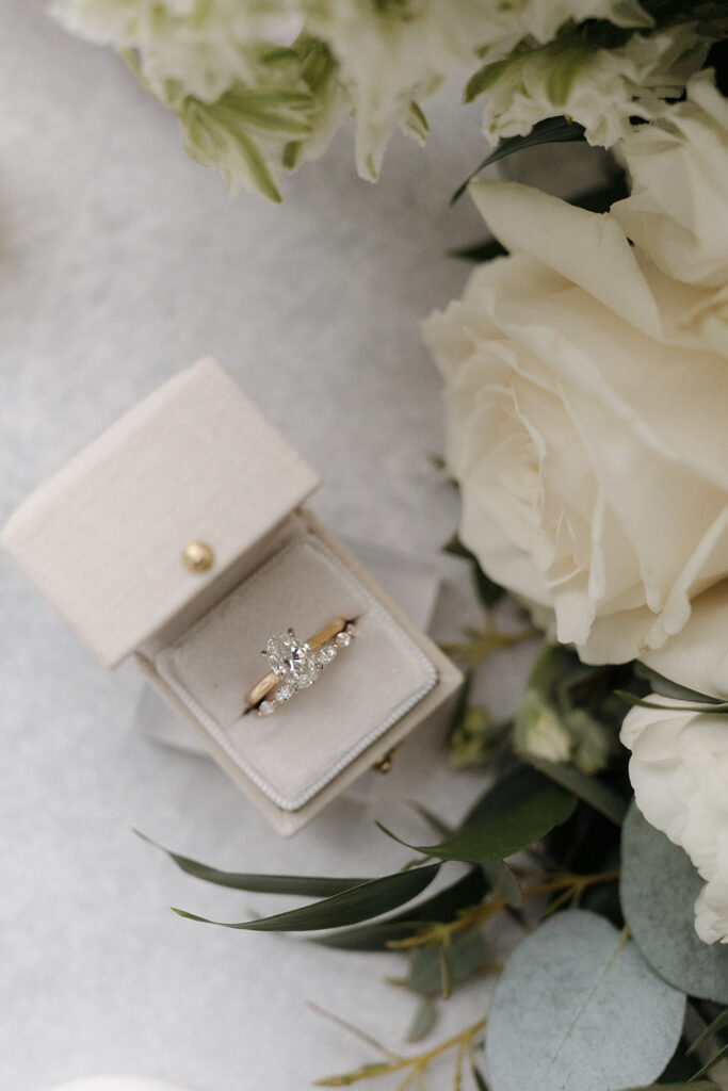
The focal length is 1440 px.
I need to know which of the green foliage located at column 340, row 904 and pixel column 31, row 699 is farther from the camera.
pixel column 31, row 699
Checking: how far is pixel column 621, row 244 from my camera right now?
about 186 mm
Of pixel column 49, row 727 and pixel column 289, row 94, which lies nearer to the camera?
pixel column 289, row 94
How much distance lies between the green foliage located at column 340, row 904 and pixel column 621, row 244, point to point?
about 105 mm
